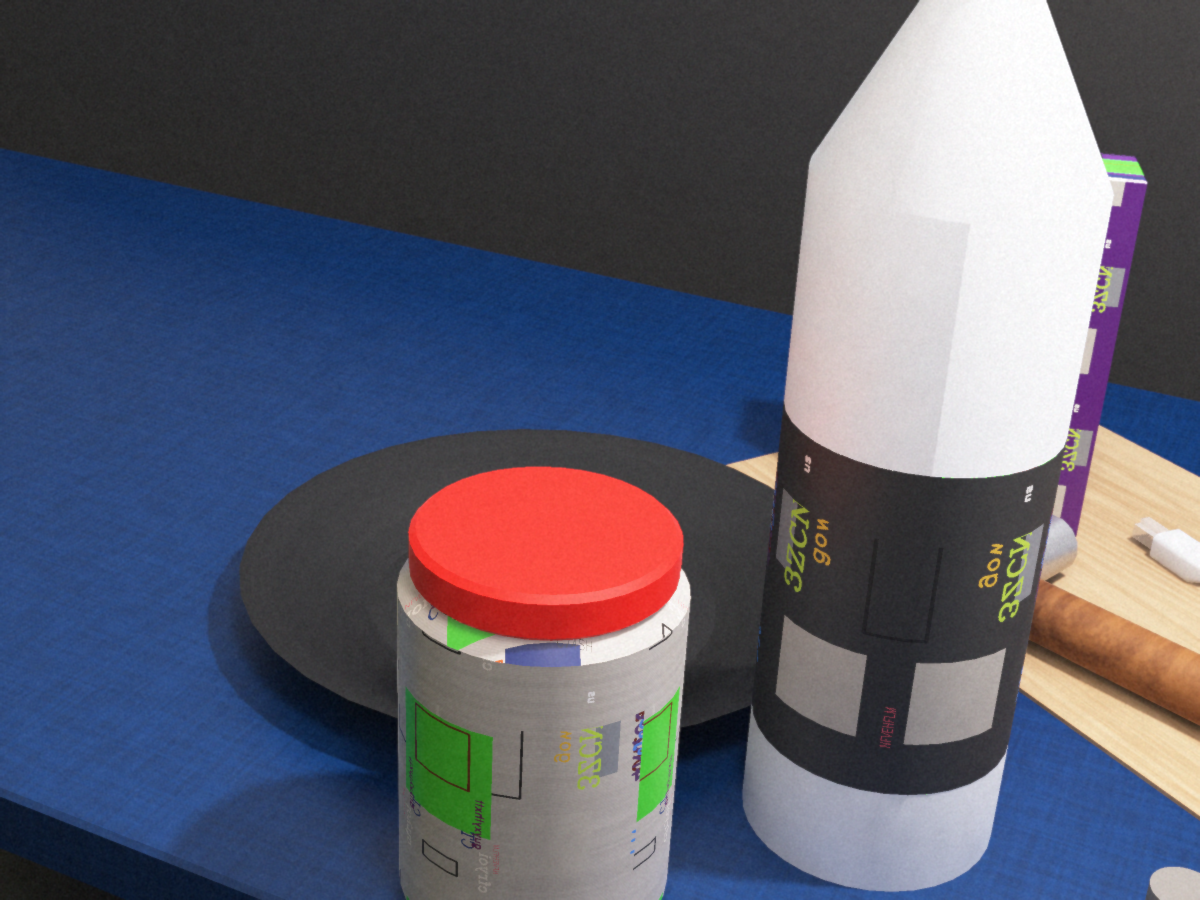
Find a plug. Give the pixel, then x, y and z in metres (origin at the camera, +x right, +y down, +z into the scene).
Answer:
[1170,548], at (0.256, 0.044, 0.749)

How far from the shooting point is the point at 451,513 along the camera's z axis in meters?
0.496

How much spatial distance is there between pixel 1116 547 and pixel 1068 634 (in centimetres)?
11.8

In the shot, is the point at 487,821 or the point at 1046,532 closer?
the point at 487,821

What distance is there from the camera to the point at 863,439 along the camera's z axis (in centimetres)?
48.9

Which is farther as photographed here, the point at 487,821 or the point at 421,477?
the point at 421,477

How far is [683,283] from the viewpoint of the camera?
1.177 m

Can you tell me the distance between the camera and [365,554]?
72.1 cm

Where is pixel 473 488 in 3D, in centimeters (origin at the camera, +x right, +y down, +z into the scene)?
(-3.9, 1.2, 51.1)

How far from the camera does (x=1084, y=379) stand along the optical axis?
74.2 centimetres

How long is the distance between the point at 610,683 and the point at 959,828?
15.3 cm

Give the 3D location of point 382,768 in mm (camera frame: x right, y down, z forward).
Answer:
(-78, 115, 600)

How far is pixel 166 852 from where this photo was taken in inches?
21.83

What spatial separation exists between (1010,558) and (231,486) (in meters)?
0.410

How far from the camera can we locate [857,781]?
1.761 feet

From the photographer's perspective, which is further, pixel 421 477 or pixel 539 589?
pixel 421 477

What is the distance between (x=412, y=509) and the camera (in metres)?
0.754

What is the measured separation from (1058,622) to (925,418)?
228mm
